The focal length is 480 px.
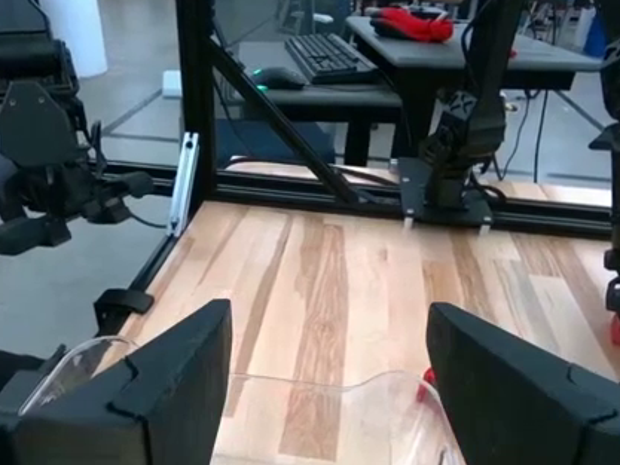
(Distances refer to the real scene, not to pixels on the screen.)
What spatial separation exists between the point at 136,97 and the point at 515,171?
2.88 m

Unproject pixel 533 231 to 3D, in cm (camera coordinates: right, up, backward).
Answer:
(32.1, 0.2, -71.1)

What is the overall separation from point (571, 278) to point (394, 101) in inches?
22.55

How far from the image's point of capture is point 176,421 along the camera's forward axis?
6.8 centimetres

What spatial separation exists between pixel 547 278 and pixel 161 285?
18.70 inches

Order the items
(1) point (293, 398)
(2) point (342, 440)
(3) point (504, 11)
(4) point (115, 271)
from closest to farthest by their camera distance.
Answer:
1. (2) point (342, 440)
2. (1) point (293, 398)
3. (3) point (504, 11)
4. (4) point (115, 271)

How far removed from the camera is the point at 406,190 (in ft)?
2.47

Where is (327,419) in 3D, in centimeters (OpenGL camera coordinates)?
(1.5, -16.2, -41.5)

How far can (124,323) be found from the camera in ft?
1.64

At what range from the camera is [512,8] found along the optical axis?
56.3 centimetres

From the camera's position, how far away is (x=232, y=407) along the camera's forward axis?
0.42 m

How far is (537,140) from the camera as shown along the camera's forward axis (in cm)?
355.6

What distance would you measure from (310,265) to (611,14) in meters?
0.40

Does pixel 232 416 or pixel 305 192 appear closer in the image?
pixel 232 416

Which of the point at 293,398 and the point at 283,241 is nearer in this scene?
the point at 293,398

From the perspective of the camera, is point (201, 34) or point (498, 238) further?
point (498, 238)

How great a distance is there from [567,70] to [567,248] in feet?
1.87

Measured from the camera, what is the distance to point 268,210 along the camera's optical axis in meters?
0.73

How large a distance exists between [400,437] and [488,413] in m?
0.36

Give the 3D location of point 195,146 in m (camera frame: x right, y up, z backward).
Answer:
(-0.165, 0.123, -0.686)

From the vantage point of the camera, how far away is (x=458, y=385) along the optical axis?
91 mm

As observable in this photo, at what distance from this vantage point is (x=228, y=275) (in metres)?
0.58

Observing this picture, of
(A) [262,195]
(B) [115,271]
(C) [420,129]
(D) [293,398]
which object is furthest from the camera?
(B) [115,271]
